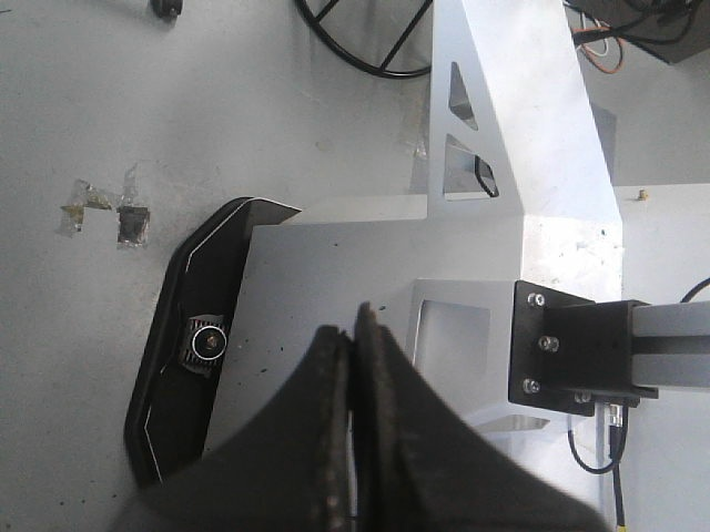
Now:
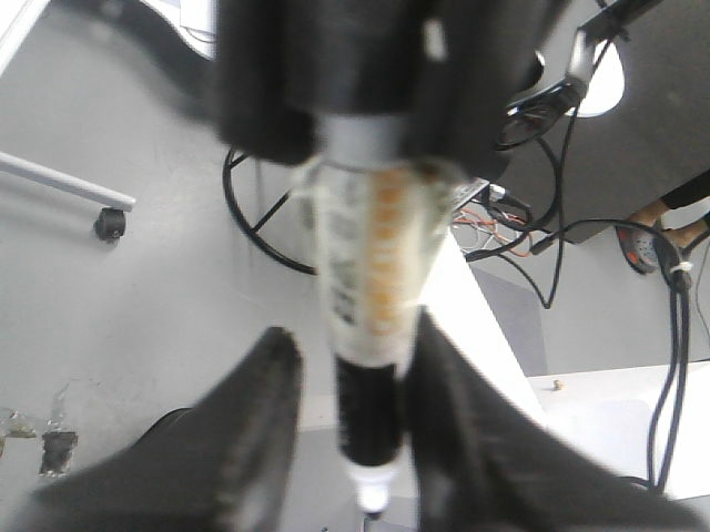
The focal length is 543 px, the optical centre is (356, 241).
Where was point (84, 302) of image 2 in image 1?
[146, 83]
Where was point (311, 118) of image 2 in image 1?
moved
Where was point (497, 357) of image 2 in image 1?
[585, 157]
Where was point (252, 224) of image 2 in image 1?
[315, 12]
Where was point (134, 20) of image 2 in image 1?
out of view
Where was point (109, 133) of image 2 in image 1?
out of view
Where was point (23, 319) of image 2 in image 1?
[89, 96]
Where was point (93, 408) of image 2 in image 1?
[162, 188]
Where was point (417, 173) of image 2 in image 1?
moved
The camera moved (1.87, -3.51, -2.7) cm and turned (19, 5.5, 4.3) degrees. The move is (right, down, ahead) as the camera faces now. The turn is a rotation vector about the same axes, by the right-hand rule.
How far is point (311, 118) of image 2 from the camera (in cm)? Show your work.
In image 1: it moved, so can't triangulate
Depth by eye ≈ 7.2 cm
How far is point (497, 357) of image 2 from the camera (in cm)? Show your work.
In image 1: (585, 157)
Lens distortion: small
Without the rotation = (585, 157) rotated by (-19, -5.5, -4.3) degrees = (525, 324)
Disparity in y = 324 − 357 = -33 px
Pixels from centre = 324 − 241 = 83 px
Depth = (focal length × move down − pixels from centre × move ahead) / disparity = (543 × (-3.51) − 83 × (-2.7)) / (-33) = (-1905.93 − (-224.1)) / (-33) = -1681.83 / (-33) = 51.0 cm
